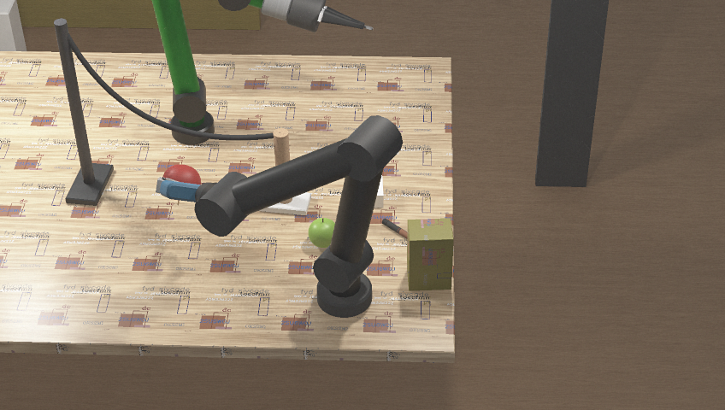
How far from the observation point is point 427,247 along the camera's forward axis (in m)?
2.523

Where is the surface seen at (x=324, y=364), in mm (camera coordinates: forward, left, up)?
(3666, 102, -426)

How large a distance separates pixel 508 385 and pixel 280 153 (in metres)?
1.211

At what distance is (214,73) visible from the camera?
3.149m

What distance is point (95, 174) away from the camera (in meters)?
2.848

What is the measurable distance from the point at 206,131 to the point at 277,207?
28.9 cm

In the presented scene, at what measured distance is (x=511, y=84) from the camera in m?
4.630

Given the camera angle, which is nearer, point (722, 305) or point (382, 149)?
point (382, 149)

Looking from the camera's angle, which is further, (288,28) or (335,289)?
(288,28)

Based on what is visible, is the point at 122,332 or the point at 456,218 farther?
the point at 456,218

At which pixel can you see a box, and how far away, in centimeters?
[429,254], 253.4 centimeters

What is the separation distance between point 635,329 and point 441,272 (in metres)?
1.345

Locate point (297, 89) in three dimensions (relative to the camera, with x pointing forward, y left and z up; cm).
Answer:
(309.7, 14.8, 26.2)

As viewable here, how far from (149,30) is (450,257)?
264.7cm

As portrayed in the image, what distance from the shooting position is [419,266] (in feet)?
8.374

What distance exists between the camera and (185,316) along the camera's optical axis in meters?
2.550

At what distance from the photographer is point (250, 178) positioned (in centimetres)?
234.2

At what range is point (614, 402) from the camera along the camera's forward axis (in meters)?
3.551
